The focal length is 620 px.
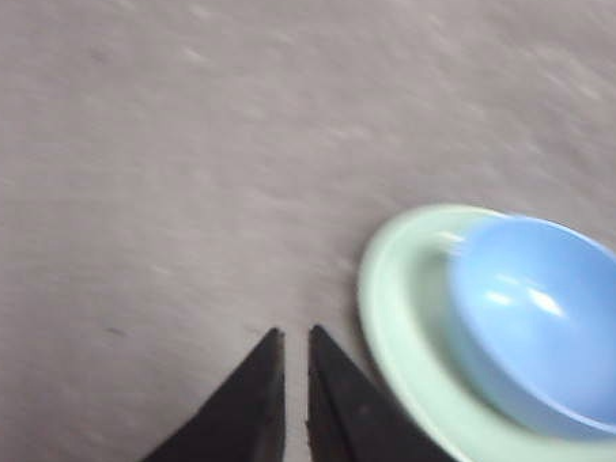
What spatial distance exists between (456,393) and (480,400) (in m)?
0.01

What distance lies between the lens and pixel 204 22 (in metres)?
0.55

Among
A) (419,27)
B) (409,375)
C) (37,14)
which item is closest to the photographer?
(409,375)

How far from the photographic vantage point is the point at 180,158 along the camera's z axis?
425 mm

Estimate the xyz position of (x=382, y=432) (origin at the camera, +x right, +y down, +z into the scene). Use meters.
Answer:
(0.010, 0.027, 0.084)

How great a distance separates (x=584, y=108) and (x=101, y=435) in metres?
0.56

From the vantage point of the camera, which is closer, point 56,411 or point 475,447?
point 56,411

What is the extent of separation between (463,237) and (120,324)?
24.8cm

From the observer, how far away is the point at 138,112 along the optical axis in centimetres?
44.4

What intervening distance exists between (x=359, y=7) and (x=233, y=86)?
22.4 cm

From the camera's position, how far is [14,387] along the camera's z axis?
0.966 feet

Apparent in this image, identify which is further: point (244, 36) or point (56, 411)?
point (244, 36)

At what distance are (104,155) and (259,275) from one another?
13.4 centimetres

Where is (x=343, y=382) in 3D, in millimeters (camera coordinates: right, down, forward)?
(6, 24, 99)

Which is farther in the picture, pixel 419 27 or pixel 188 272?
pixel 419 27

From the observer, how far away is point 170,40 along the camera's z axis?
51.4cm

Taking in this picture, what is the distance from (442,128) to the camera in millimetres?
538

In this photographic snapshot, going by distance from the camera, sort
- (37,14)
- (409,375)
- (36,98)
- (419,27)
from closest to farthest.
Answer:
(409,375) < (36,98) < (37,14) < (419,27)

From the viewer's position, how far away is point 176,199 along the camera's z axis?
399 millimetres

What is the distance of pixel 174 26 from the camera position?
0.53 metres

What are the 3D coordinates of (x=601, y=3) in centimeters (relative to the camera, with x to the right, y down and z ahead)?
(40.3, -31.3, 84.4)

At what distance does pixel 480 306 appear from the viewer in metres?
0.39

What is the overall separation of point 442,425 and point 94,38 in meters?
0.38
